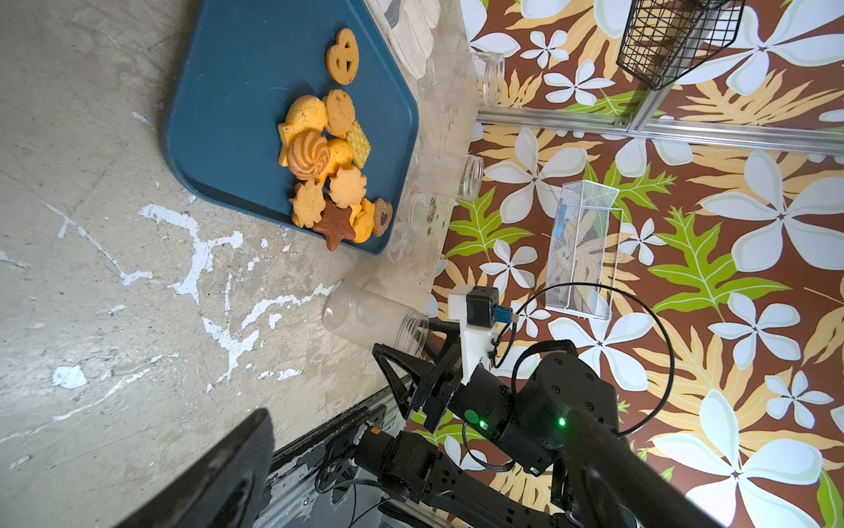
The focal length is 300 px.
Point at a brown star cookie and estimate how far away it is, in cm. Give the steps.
Position in the image: (335, 228)
Edge pixels: (326, 246), (346, 207)
Span in pixels = sqrt((346 - 326)^2 + (246 - 207)^2) = 44 px
True span ≈ 4.5 cm
Depth = focal length * true span / span in pixels = 300 * 4.5 / 44 = 30.7 cm
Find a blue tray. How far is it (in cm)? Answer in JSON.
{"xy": [262, 42], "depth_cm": 21.9}
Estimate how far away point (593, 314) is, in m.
0.71
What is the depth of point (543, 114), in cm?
79.6
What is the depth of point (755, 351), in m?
0.60
